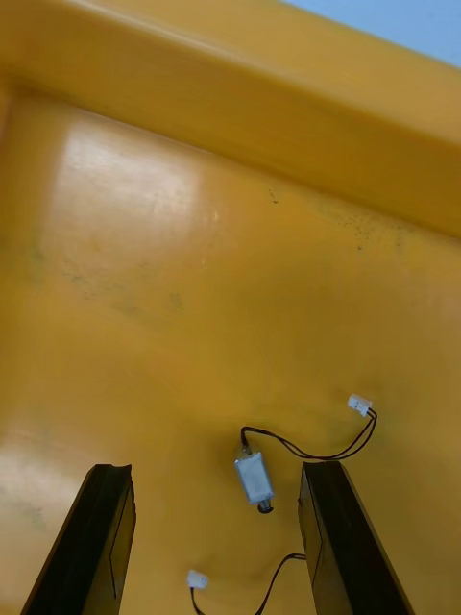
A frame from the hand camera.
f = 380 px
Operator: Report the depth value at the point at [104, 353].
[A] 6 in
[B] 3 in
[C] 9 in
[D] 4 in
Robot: [A]
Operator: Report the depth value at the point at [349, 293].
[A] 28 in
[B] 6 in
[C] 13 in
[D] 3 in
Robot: [B]
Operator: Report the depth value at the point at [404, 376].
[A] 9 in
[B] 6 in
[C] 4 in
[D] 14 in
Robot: [B]
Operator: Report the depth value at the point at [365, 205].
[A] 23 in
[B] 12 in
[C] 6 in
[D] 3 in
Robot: [C]
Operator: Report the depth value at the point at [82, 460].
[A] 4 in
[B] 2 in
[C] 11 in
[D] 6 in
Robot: [D]
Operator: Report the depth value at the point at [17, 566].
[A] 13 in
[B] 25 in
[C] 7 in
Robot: [C]
